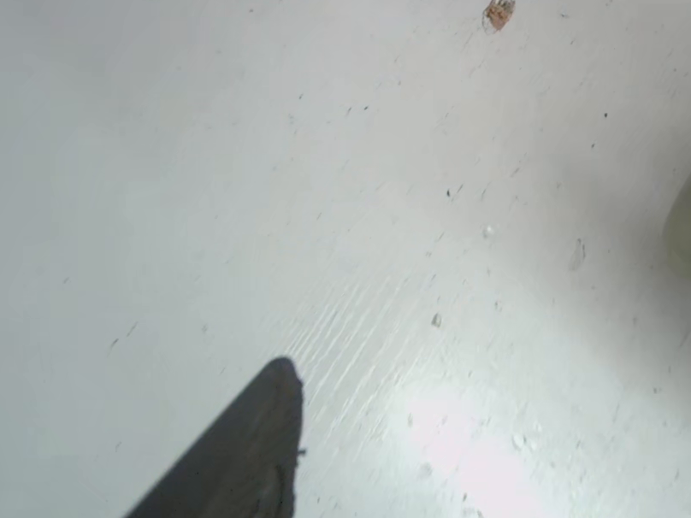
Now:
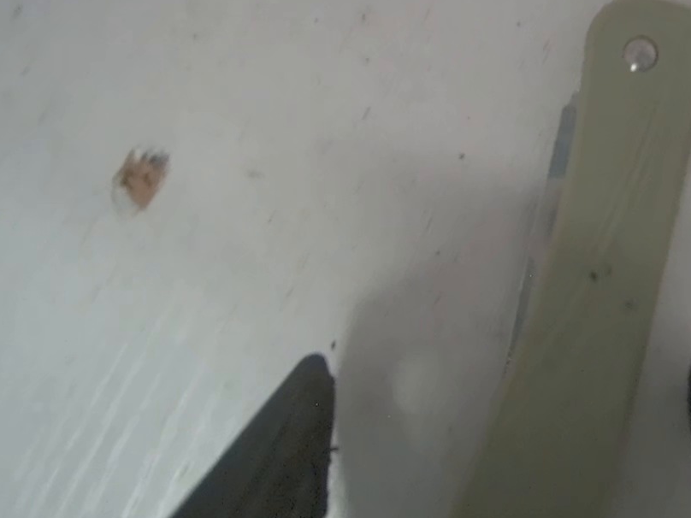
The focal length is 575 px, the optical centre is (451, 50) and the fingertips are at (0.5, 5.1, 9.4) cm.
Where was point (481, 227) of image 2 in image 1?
out of view
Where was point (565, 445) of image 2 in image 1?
out of view
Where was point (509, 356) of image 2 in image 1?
out of view
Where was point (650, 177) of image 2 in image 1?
out of view
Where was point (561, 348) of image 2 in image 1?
out of view
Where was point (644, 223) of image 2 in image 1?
out of view
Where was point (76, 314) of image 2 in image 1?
[460, 82]
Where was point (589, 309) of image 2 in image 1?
out of view
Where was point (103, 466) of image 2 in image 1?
[473, 160]
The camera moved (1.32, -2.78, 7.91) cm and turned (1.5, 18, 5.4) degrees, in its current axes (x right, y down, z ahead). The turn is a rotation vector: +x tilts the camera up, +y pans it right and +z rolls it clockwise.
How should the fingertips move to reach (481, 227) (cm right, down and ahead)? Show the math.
In image 1: out of view, so can't triangulate
Estimated depth ≈ 10.2 cm
Right of the camera ≈ 0.5 cm
Down from the camera ≈ 2.9 cm
Offset = (right, down, depth) − fingertips = (0.5, 2.9, 10.2) − (0.5, 5.1, 9.4) = (0.0, -2.2, 0.8) cm
Would the fingertips close on that exact spot? no
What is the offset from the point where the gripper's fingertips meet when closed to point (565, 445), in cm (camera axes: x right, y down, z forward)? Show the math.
In image 1: out of view, so can't triangulate
Estimated depth ≈ 8.7 cm
Right of the camera ≈ 1.7 cm
Down from the camera ≈ 5.6 cm
Offset = (right, down, depth) − fingertips = (1.7, 5.6, 8.7) − (0.5, 5.1, 9.4) = (1.2, 0.5, -0.7) cm
Would the fingertips close on that exact spot? yes
